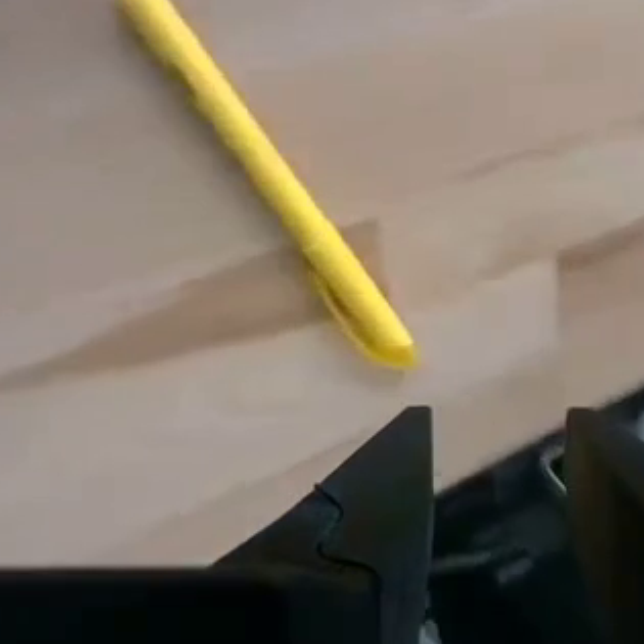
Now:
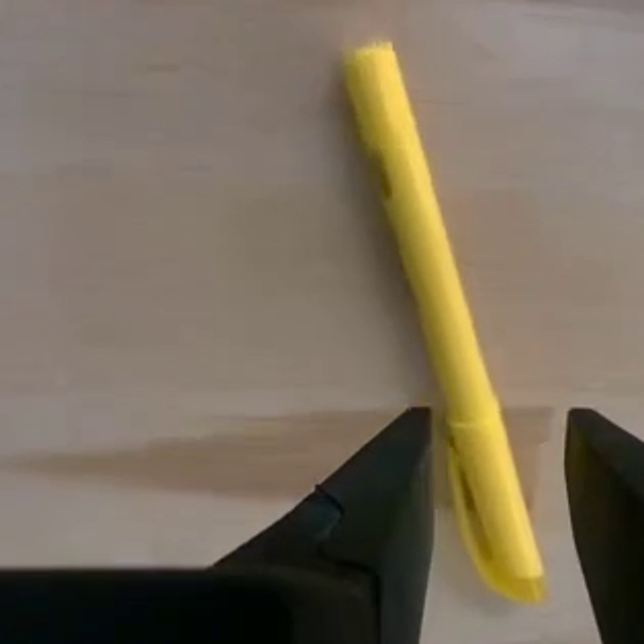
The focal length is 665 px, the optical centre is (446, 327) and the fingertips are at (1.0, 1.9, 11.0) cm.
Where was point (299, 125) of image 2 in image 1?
[103, 60]
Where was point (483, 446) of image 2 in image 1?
[333, 259]
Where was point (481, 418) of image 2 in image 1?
[323, 238]
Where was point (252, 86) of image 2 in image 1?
[55, 39]
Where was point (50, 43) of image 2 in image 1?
out of view
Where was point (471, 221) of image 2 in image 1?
[263, 88]
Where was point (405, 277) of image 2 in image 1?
[228, 153]
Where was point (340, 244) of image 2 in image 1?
[169, 143]
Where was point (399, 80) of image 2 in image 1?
[169, 4]
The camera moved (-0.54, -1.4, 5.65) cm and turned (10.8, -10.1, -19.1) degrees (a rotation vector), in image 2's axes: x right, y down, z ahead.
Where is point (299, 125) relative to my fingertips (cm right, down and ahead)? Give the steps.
In image 1: (103, 60)
Lens distortion: small, but the parallax is too slight for a reliable depth
Depth ≈ 12.1 cm
Right of the camera = (x − centre x) × depth ÷ focal length = (299 − 446) × 12.1 ÷ 665 = -2.7 cm
Down from the camera = (y − centre y) × depth ÷ focal length = (125 − 327) × 12.1 ÷ 665 = -3.7 cm
Offset = (right, down, depth) − fingertips = (-2.7, -3.7, 12.1) − (1.0, 1.9, 11.0) = (-3.7, -5.6, 1.1) cm
Is that point where the fingertips would close? no
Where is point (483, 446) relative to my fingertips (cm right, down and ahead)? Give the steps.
In image 1: (333, 259)
Lens distortion: small
With the camera's turn undone = (333, 259) rotated by (-10.8, 10.1, 19.1) degrees = (457, 369)
Shift in y = 369 − 446 = -77 px
Pixels from centre = 369 − 327 = 42 px
Depth = (focal length × move down − pixels from centre × move ahead) ÷ shift = (665 × (-1.4) − 42 × 5.65) ÷ (-77) = (-931 − 237.3) ÷ (-77) = -1168.3 ÷ (-77) = 15.2 cm
Right of the camera = (x − centre x) × depth ÷ focal length = (483 − 446) × 15.2 ÷ 665 = 0.8 cm
Down from the camera = (y − centre y) × depth ÷ focal length = (446 − 327) × 15.2 ÷ 665 = 2.7 cm
Offset = (right, down, depth) − fingertips = (0.8, 2.7, 15.2) − (1.0, 1.9, 11.0) = (-0.2, 0.8, 4.2) cm
Is that point where the fingertips would close? no
